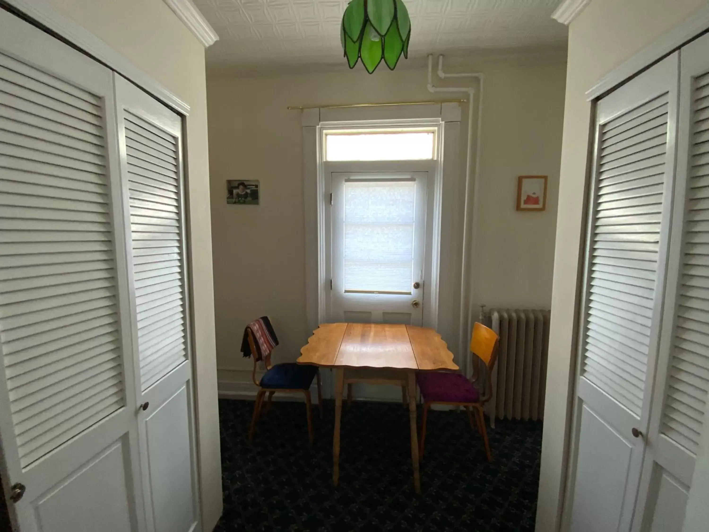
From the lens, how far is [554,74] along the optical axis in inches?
91.5

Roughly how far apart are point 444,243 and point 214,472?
2.09 metres

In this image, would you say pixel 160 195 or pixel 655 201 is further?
pixel 160 195

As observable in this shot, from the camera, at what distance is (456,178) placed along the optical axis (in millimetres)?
2457

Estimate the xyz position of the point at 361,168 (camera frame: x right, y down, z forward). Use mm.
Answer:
(60, -788, 2559)

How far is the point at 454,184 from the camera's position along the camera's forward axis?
2.46m

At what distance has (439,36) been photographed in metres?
2.12

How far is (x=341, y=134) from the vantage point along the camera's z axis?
8.62 ft

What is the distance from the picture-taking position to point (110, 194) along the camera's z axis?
0.98 m

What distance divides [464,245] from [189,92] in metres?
2.02

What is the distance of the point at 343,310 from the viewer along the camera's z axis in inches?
108

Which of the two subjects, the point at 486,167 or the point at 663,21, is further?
the point at 486,167

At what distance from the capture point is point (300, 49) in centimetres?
226

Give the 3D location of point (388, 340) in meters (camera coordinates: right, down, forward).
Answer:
(0.24, 0.53, 2.25)

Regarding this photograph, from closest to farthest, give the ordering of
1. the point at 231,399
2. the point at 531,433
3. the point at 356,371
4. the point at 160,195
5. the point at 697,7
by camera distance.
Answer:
the point at 697,7, the point at 160,195, the point at 356,371, the point at 531,433, the point at 231,399

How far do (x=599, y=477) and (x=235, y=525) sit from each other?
1.70 m

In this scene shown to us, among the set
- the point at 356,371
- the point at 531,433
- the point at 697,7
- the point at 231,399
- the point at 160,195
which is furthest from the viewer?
the point at 231,399

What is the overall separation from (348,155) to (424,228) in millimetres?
873

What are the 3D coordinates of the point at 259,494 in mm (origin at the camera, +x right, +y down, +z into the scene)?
(-551, 1325, 1835)

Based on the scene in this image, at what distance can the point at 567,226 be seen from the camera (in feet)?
4.42

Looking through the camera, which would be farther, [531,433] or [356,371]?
[531,433]

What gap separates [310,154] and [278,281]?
1.09 m

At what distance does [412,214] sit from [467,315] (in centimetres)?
94
